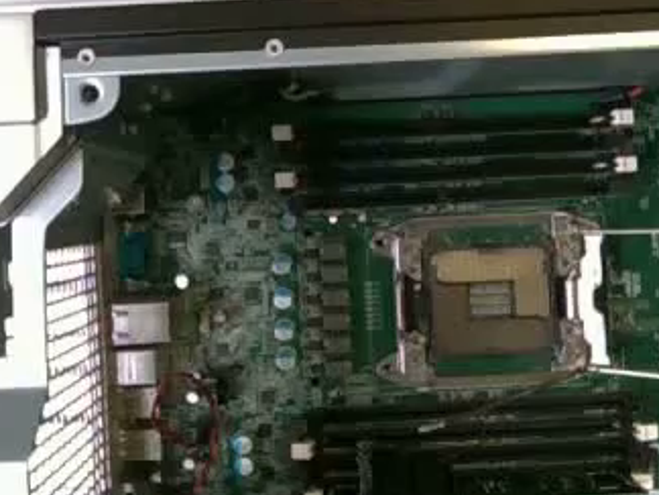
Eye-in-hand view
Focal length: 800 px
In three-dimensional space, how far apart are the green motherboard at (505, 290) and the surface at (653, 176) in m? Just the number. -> 0.086
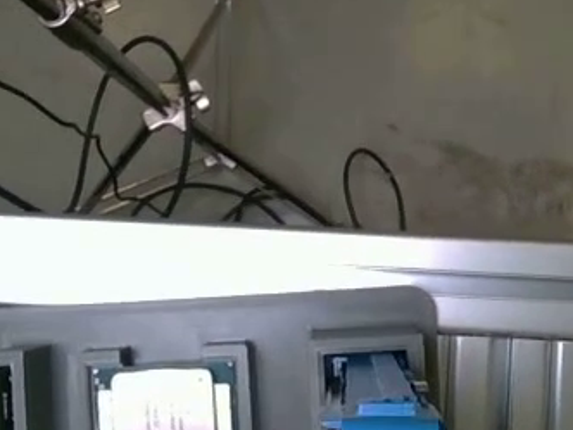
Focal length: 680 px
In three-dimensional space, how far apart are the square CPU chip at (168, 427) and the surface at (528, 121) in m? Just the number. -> 0.989
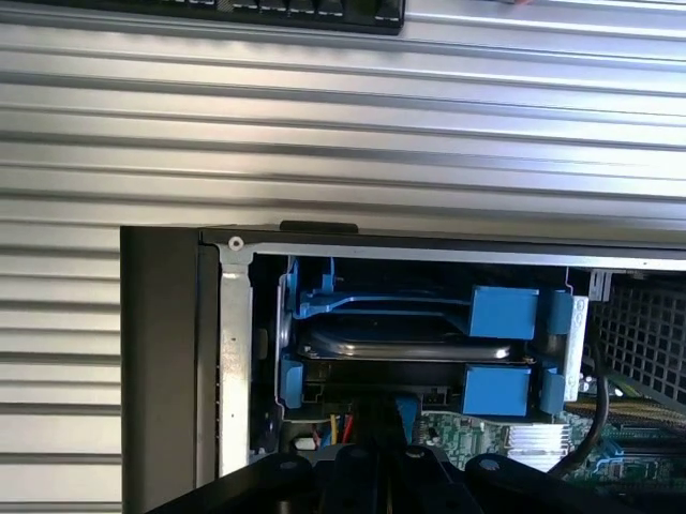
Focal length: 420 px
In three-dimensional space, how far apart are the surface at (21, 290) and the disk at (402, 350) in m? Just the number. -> 0.300
